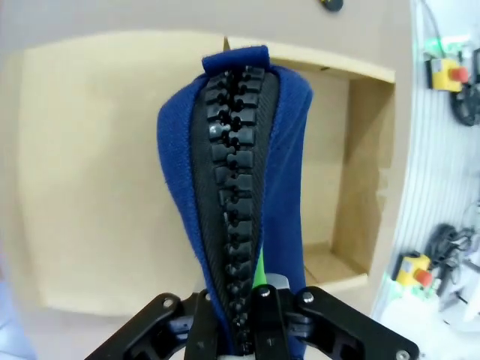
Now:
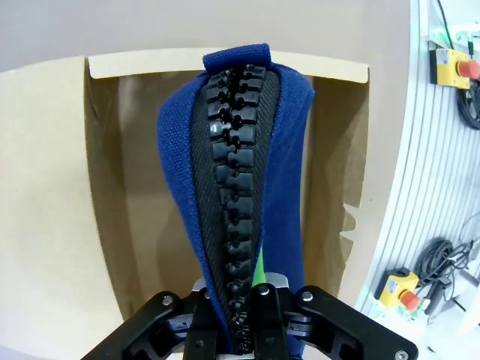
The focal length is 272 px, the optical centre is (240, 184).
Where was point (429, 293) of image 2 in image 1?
[439, 274]
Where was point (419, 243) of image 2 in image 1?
[427, 228]
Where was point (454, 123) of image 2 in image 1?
[450, 122]
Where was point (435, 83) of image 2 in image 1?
[431, 88]
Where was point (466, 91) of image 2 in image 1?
[457, 94]
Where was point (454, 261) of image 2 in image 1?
[458, 244]
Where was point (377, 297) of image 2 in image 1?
[394, 278]
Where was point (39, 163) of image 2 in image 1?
hidden
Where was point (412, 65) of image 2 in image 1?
[412, 75]
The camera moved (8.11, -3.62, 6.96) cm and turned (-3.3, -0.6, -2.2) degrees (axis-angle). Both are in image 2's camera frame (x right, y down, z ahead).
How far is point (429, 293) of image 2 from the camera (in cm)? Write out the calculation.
Match in image 1: (439, 274)
Lens distortion: too large to triangulate
Estimated depth ≈ 53.6 cm
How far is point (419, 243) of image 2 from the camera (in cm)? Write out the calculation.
Match in image 1: (427, 228)
Lens distortion: too large to triangulate
Estimated depth ≈ 54.4 cm
